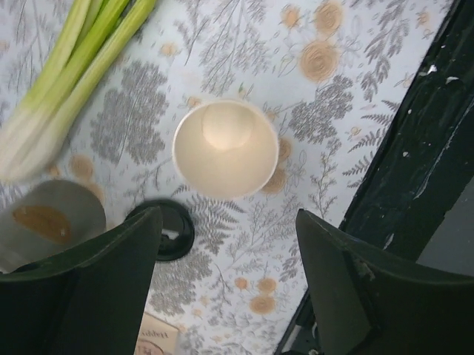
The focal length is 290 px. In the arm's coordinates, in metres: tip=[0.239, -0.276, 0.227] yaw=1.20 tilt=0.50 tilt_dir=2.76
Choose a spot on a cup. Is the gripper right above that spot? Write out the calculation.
Cup: pixel (226, 140)
Where the gripper would land: (230, 130)
Error right in the image ≈ -0.005 m
Error up in the image ≈ -0.012 m
Image right, in the arm's axes = (cos(yaw), sin(yaw)) = (cos(1.20), sin(1.20)) = (0.362, 0.932)
Image up, in the arm's axes = (-sin(yaw), cos(yaw)) = (-0.932, 0.362)
Move = error right * image right + error up * image up = -0.005 * (0.362, 0.932) + (-0.012) * (-0.932, 0.362) = (0.009, -0.009) m
New position = tip + move = (0.239, -0.276) + (0.009, -0.009) = (0.248, -0.285) m
Length of the move = sqrt(0.009^2 + (-0.009)^2) = 0.013 m
Lined up (within 0.02 m)? 0.013 < 0.02, so yes
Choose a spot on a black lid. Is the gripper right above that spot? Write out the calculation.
Black lid: pixel (178, 225)
Where the gripper would land: (230, 130)
Error right in the image ≈ -0.068 m
Error up in the image ≈ -0.124 m
Image right, in the arm's axes = (cos(yaw), sin(yaw)) = (cos(1.20), sin(1.20)) = (0.362, 0.932)
Image up, in the arm's axes = (-sin(yaw), cos(yaw)) = (-0.932, 0.362)
Move = error right * image right + error up * image up = -0.068 * (0.362, 0.932) + (-0.124) * (-0.932, 0.362) = (0.091, -0.108) m
New position = tip + move = (0.239, -0.276) + (0.091, -0.108) = (0.330, -0.384) m
Length of the move = sqrt(0.091^2 + (-0.108)^2) = 0.141 m
Lined up (within 0.02 m)? 0.141 >= 0.02, so no
